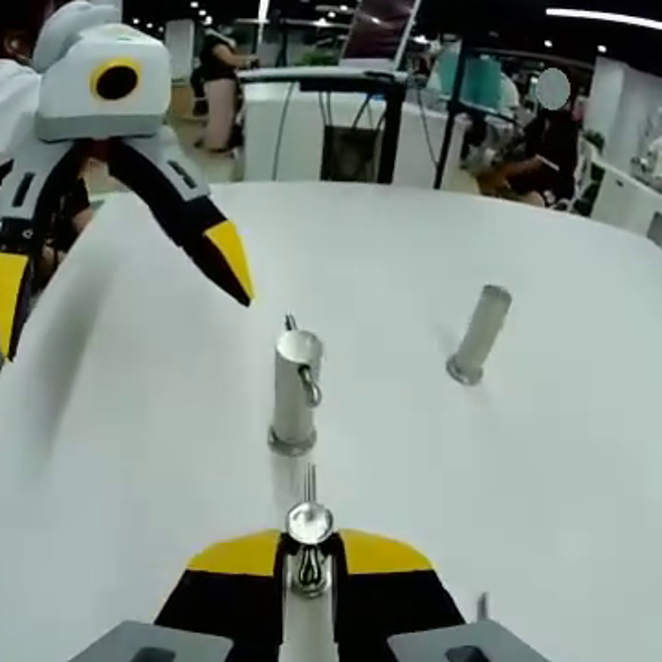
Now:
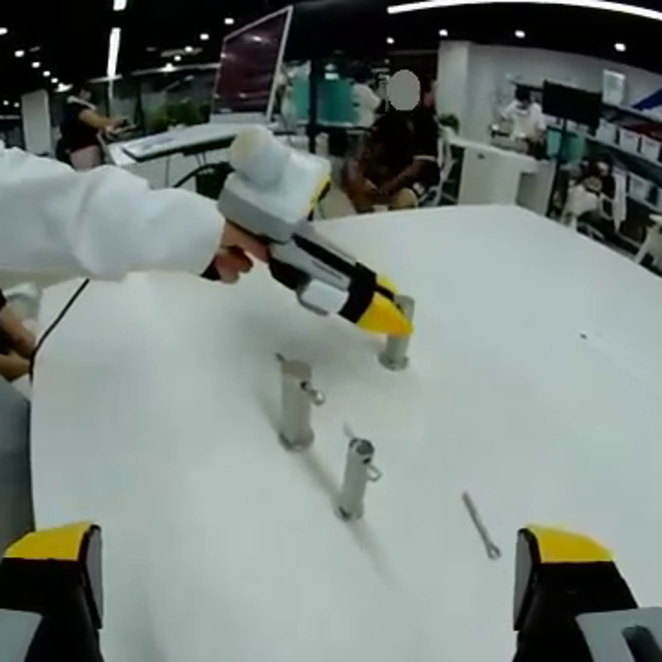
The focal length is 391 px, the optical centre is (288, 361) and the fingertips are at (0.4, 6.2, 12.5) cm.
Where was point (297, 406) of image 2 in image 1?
[292, 396]
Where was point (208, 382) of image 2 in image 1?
[222, 335]
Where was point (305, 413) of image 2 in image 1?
[301, 408]
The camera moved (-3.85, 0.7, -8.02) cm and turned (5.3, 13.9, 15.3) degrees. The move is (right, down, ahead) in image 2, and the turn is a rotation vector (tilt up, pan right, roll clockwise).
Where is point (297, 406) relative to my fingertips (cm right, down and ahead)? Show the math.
Match in image 1: (292, 396)
Lens distortion: small
Corrected for the turn = (292, 396) rotated by (-5.3, -13.9, -15.3) degrees = (211, 444)
Disparity in x = 211 - 297 = -86 px
Pixels from centre = 211 - 288 = -77 px
Depth = (focal length * move right - pixels from centre * move ahead) / disparity = (391 * (-3.85) - (-77) * (-8.02)) / (-86) = (-1505.35 - 617.54) / (-86) = -2122.89 / (-86) = 24.7 cm
Right of the camera = (x - centre x) * depth / focal length = (297 - 288) * 24.7 / 391 = 0.6 cm
Down from the camera = (y - centre y) * depth / focal length = (406 - 361) * 24.7 / 391 = 2.8 cm
Offset = (right, down, depth) - fingertips = (0.6, 2.8, 24.7) - (0.4, 6.2, 12.5) = (0.2, -3.4, 12.2) cm
Would closing now pinch that exact spot? no
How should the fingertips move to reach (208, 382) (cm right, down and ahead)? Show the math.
Match in image 1: (222, 335)
Lens distortion: small
Corrected for the turn = (222, 335) rotated by (-5.3, -13.9, -15.3) degrees = (119, 403)
Disparity in x = 119 - 208 = -89 px
Pixels from centre = 119 - 288 = -169 px
Depth = (focal length * move right - pixels from centre * move ahead) / disparity = (391 * (-3.85) - (-169) * (-8.02)) / (-89) = (-1505.35 - 1355.38) / (-89) = -2860.73 / (-89) = 32.1 cm
Right of the camera = (x - centre x) * depth / focal length = (208 - 288) * 32.1 / 391 = -6.6 cm
Down from the camera = (y - centre y) * depth / focal length = (382 - 361) * 32.1 / 391 = 1.7 cm
Offset = (right, down, depth) - fingertips = (-6.6, 1.7, 32.1) - (0.4, 6.2, 12.5) = (-7.0, -4.5, 19.6) cm
Would closing now pinch that exact spot? no
